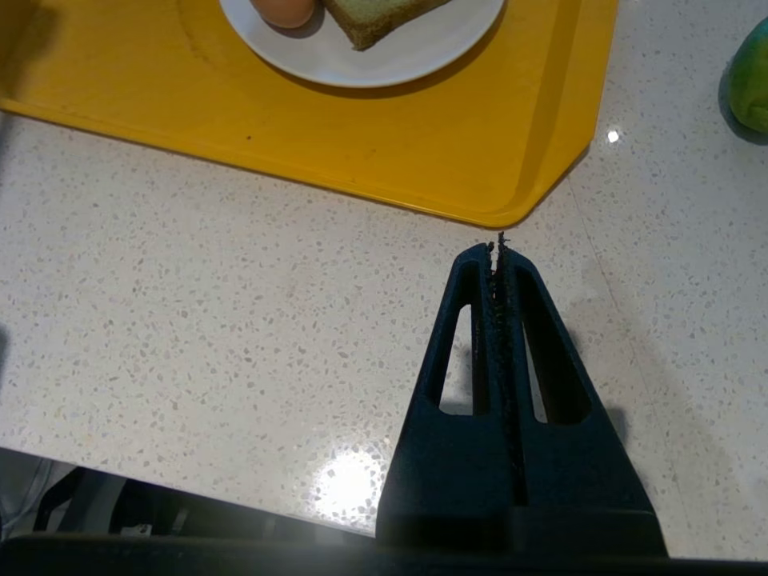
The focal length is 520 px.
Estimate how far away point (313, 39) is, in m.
0.340
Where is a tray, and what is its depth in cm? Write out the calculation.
Location: (452, 145)
Edge pixels: (20, 113), (597, 113)
Size in pixels = 597 - 20 = 577 px
True size: about 35.7 cm
Depth = focal length * true size / size in pixels = 520 * 35.7 / 577 = 32.2 cm
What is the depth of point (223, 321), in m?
0.308
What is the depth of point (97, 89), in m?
0.342
